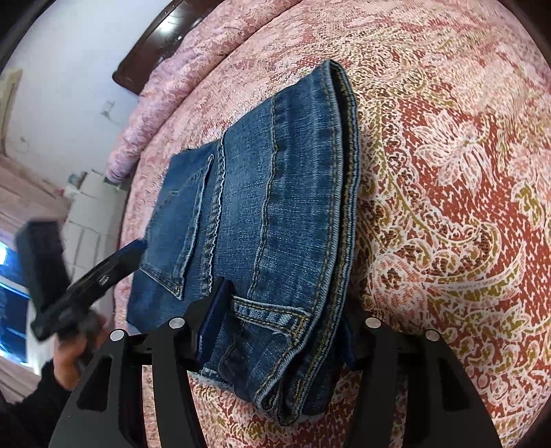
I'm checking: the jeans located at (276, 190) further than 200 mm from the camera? No.
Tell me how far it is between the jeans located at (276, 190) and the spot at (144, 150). Approx. 842 mm.
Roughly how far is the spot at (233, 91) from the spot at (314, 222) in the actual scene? Approx. 333 mm.
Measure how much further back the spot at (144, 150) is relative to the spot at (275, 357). Approx. 615 mm.
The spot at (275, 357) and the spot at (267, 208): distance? Approx. 72 mm.
